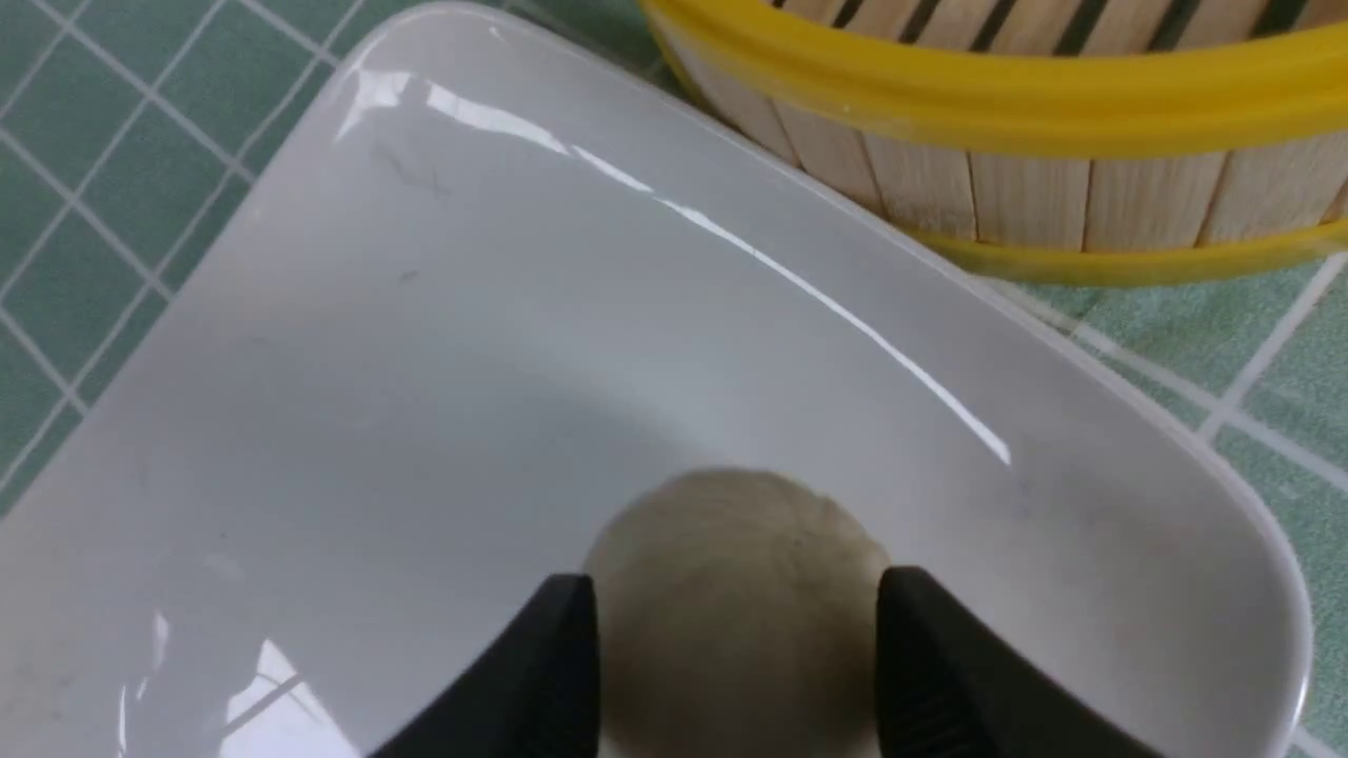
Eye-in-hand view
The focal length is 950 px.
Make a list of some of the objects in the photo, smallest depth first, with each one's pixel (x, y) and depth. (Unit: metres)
1. yellow wooden basket: [1110, 142], 0.131 m
2. white plastic tray: [497, 286], 0.222 m

